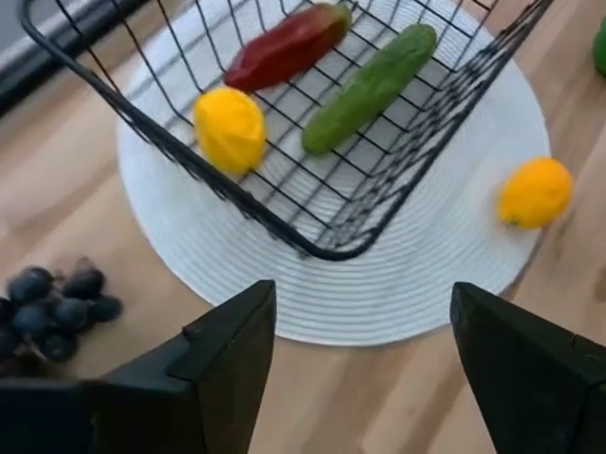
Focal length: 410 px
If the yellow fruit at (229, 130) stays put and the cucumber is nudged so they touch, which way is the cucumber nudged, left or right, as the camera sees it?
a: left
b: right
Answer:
a
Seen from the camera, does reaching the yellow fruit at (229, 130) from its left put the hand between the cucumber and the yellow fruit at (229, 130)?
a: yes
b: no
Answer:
b
